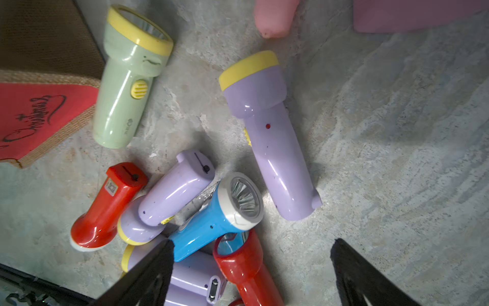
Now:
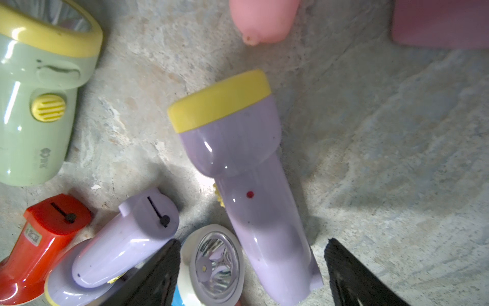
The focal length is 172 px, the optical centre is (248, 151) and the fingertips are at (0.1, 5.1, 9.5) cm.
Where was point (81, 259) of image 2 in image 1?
[146, 200]
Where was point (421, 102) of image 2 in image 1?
[379, 69]
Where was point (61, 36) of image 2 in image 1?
[158, 42]
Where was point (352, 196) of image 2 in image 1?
[341, 143]
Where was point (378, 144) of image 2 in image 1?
[355, 101]
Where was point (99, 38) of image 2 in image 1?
[171, 45]
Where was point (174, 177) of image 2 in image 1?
[211, 141]
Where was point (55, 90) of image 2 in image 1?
[145, 77]
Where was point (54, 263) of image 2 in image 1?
[121, 212]
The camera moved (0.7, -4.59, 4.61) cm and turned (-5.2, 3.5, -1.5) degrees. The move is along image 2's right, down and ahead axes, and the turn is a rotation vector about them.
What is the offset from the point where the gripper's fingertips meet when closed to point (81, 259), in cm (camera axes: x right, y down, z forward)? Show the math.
Match in image 1: (146, 200)
Lens distortion: small
Corrected for the turn = (146, 200) rotated by (5.2, -3.5, 1.5) degrees = (133, 182)
Shift in y = 182 − 259 = -77 px
Pixels from centre = 182 − 151 = 31 px
Depth = (focal length × move down − pixels from centre × move ahead) / shift = (172 × (-4.59) − 31 × 4.61) / (-77) = (-789.48 − 142.91) / (-77) = -932.39 / (-77) = 12.1 cm
Right of the camera ≈ -11.8 cm
Down from the camera ≈ 7.1 cm
Offset = (right, down, depth) − fingertips = (-11.8, 7.1, 12.1) − (0.1, 5.1, 9.5) = (-11.9, 2.0, 2.6) cm
If I closed now, would that point be between the fingertips? no
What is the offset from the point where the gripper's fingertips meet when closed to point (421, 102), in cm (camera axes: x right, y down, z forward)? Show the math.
Match in image 1: (379, 69)
Lens distortion: small
Corrected for the turn = (379, 69) rotated by (5.2, -3.5, 1.5) degrees = (371, 57)
Shift in x = 371 − 421 = -50 px
Pixels from centre = 371 − 248 = 123 px
Depth = (focal length × move right − pixels from centre × move ahead) / shift = (172 × 0.7 − 123 × 4.61) / (-50) = (120.4 − 567.03) / (-50) = -446.63 / (-50) = 8.9 cm
Right of the camera = (x − centre x) × depth / focal length = (421 − 248) × 8.9 / 172 = 9.0 cm
Down from the camera = (y − centre y) × depth / focal length = (102 − 151) × 8.9 / 172 = -2.5 cm
Offset = (right, down, depth) − fingertips = (9.0, -2.5, 8.9) − (0.1, 5.1, 9.5) = (8.9, -7.6, -0.6) cm
If I closed now, would that point be between the fingertips? no
